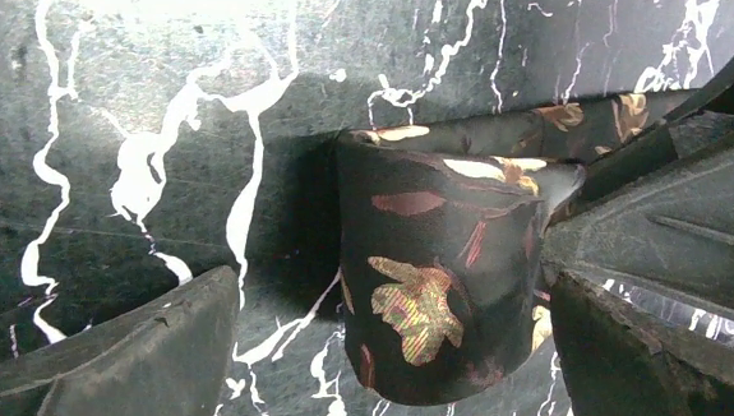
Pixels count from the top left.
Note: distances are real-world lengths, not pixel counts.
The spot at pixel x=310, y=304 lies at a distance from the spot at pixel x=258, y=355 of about 0.02 m.
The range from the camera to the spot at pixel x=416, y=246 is 0.13 m.
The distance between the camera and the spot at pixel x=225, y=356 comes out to 0.14 m.
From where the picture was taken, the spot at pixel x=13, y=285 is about 0.12 m away.
